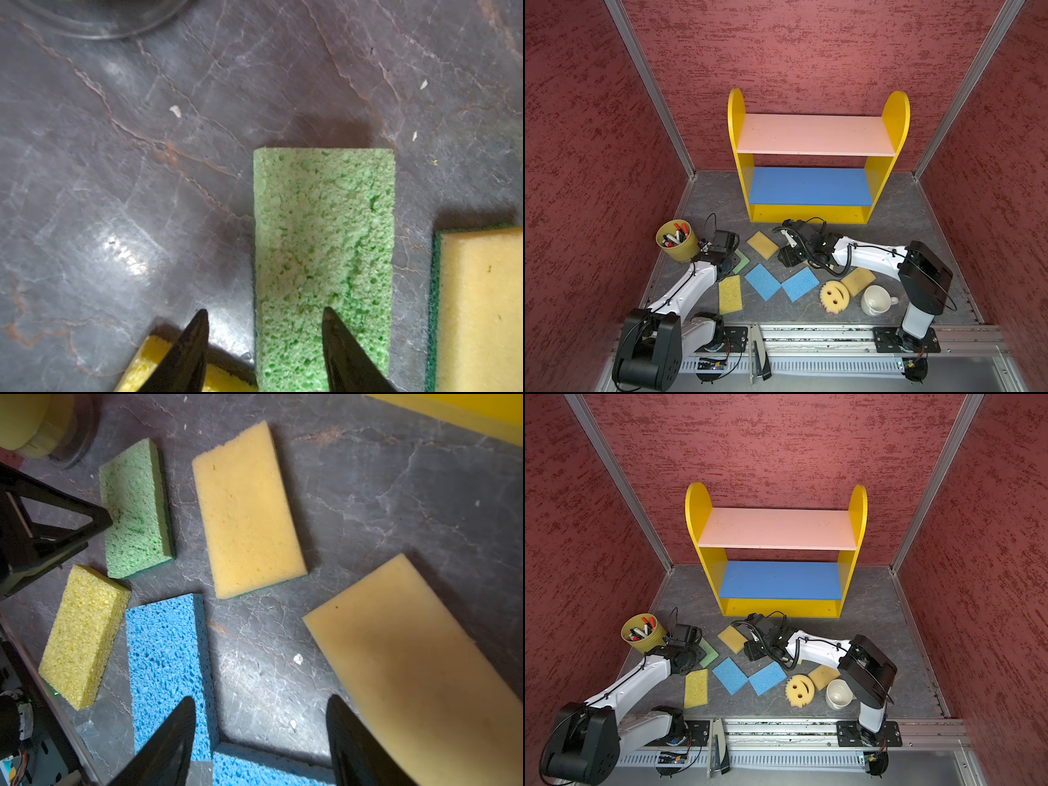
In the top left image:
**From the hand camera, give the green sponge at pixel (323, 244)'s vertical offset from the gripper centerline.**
Jog 1.9 centimeters up.

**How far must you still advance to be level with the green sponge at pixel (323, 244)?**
Roughly 2.4 centimeters ahead of the tips.

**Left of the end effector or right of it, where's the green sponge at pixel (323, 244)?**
Right, as far as I can tell.

